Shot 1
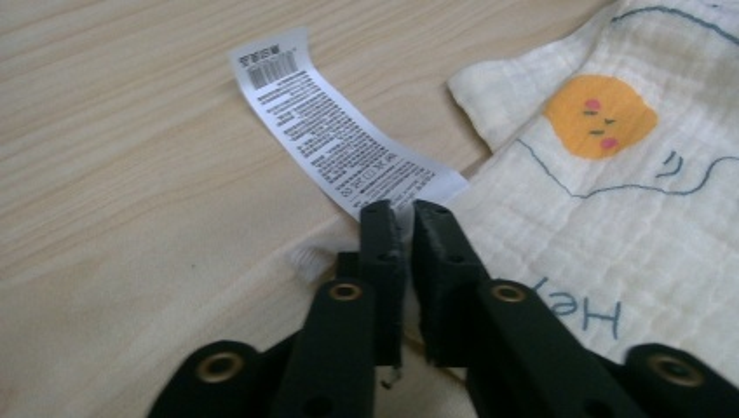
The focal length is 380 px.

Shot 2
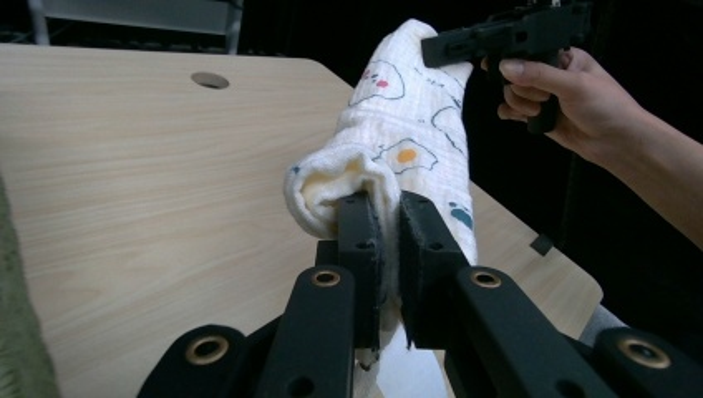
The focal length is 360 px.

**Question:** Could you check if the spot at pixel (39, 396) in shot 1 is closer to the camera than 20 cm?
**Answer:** Yes

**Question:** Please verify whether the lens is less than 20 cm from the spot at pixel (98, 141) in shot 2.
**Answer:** No

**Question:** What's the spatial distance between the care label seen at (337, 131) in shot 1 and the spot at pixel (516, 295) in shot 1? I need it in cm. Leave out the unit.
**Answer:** 8.6

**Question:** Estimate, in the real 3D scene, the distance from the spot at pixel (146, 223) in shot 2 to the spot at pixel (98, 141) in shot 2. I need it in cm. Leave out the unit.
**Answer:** 11.4

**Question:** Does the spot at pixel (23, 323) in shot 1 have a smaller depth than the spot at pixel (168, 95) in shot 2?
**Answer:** Yes

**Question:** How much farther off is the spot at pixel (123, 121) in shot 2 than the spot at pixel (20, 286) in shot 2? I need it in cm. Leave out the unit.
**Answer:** 15.1

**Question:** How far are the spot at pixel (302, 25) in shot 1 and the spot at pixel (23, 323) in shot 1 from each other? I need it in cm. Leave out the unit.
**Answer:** 13.7

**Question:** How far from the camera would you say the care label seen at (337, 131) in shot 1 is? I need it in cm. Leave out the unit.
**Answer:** 13.3

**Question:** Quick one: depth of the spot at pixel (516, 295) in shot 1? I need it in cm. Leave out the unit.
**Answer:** 7.1

